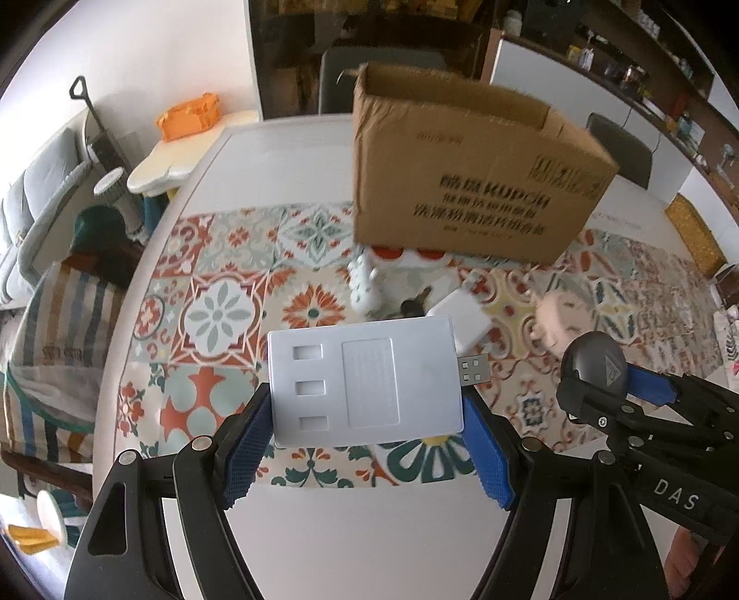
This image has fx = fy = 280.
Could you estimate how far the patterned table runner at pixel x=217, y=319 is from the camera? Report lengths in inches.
Maybe 9 inches.
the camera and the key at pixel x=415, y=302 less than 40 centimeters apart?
yep
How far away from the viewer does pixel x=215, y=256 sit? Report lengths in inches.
I'd estimate 11 inches.
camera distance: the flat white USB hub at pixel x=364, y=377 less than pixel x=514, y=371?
yep
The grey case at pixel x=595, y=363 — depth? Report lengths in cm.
The camera is 11 centimeters from the grey case at pixel x=595, y=363.
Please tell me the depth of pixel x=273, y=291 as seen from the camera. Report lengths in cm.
Depth: 25 centimeters.
